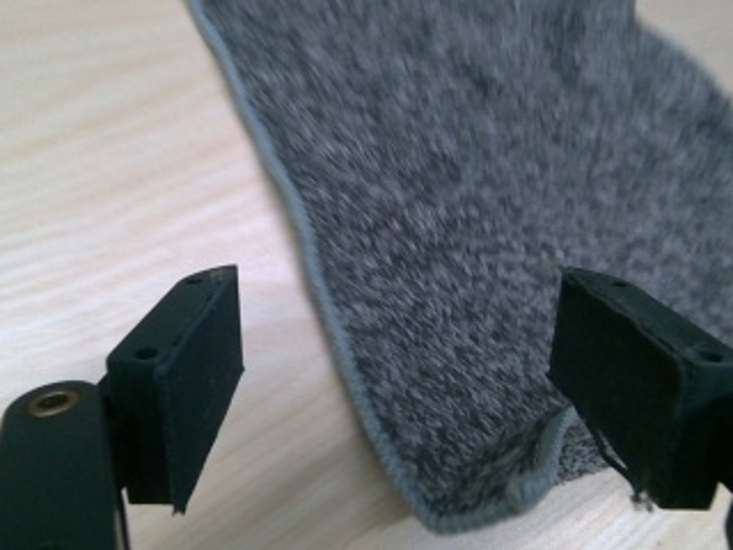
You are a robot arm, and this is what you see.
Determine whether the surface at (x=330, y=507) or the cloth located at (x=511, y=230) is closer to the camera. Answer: surface at (x=330, y=507)
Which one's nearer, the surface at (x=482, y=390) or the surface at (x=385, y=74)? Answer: surface at (x=482, y=390)
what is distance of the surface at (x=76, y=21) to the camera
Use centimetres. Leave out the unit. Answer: 20.5
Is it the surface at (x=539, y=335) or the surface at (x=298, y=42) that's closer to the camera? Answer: surface at (x=539, y=335)
